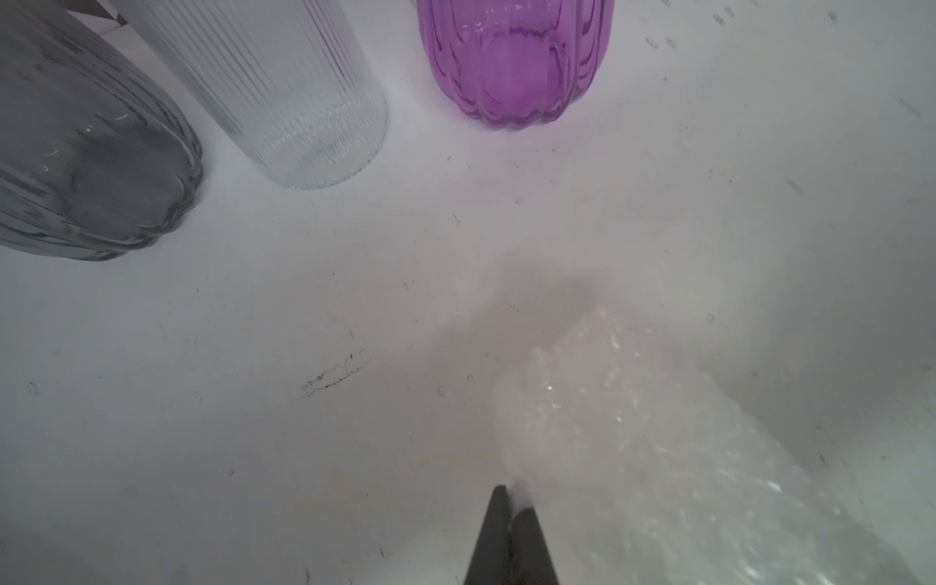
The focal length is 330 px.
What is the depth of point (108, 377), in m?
0.166
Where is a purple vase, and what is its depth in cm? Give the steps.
Position in the image: (515, 53)
Endpoints: (430, 62), (599, 62)
Apparent size = 599 - 430 = 169 px
Real size ≈ 9.1 cm
Depth = focal length · real size / apparent size = 330 · 9.1 / 169 = 17.8 cm
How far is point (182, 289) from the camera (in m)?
0.177
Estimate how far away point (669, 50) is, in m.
0.211
